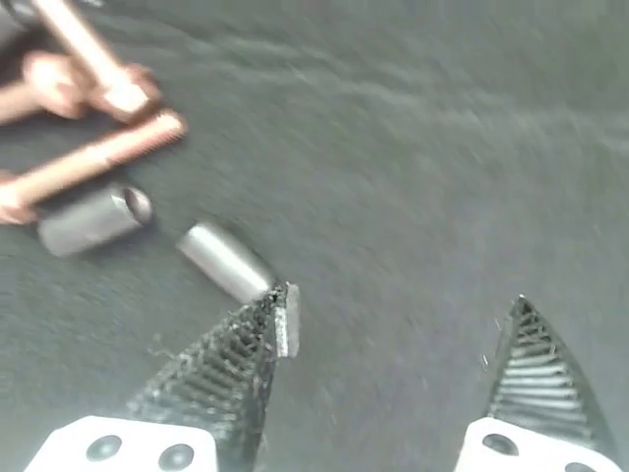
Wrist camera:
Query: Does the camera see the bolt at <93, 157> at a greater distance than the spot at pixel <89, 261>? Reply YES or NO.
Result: NO
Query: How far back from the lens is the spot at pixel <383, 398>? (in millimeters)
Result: 206 mm
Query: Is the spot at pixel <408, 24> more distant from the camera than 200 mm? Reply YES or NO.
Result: NO
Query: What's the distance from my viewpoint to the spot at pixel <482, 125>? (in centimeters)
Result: 16 cm
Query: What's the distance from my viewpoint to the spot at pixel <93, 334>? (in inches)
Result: 8 in
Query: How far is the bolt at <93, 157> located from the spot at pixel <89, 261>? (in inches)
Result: 2 in
